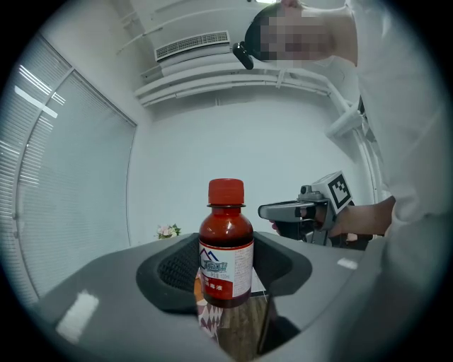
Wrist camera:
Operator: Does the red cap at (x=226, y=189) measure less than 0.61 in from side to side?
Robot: no
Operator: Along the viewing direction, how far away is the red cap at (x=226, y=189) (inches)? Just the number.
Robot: 3.4
